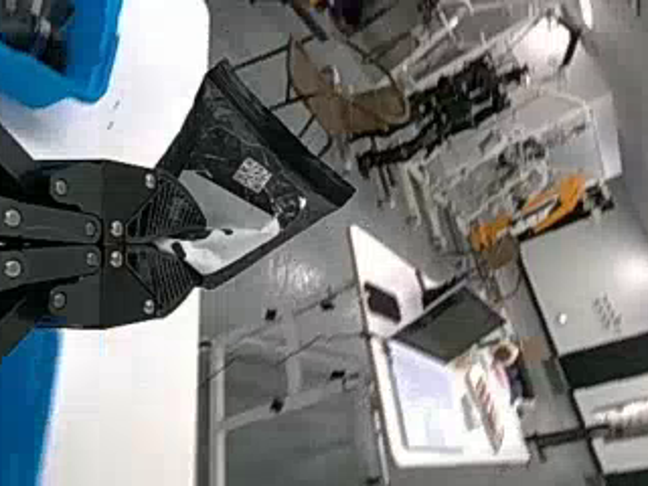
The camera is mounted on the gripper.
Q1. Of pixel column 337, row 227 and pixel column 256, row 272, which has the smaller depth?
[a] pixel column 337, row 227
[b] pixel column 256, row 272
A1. [b]

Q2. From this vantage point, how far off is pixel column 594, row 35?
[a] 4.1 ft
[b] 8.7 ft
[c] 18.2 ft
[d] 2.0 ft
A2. [c]

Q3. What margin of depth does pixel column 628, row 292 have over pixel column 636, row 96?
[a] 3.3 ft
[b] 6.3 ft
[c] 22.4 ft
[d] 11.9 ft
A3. [b]

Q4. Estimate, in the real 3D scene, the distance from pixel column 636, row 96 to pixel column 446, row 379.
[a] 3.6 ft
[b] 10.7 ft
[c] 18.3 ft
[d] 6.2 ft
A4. [c]

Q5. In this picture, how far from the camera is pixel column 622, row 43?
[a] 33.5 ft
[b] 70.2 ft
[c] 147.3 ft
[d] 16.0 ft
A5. [d]

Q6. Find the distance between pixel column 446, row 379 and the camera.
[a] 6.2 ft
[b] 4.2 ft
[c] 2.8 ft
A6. [b]

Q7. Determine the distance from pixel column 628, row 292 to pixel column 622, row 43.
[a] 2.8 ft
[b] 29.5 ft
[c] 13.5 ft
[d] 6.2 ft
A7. [c]

